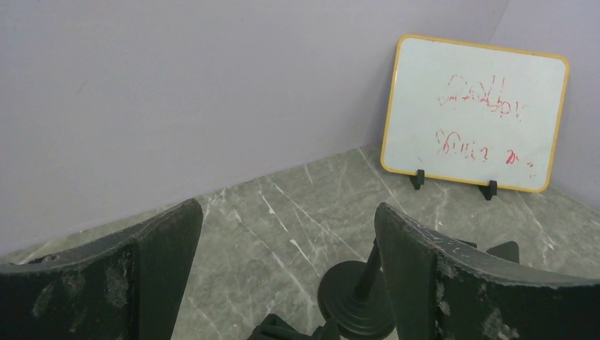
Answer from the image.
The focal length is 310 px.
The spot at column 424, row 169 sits 622 mm from the camera.
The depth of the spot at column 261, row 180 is 597 mm.
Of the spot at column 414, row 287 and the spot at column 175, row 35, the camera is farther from the spot at column 175, row 35.
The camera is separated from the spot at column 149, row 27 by 373 mm.
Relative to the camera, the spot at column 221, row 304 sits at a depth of 399 mm.
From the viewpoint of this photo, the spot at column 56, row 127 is 383 mm away.
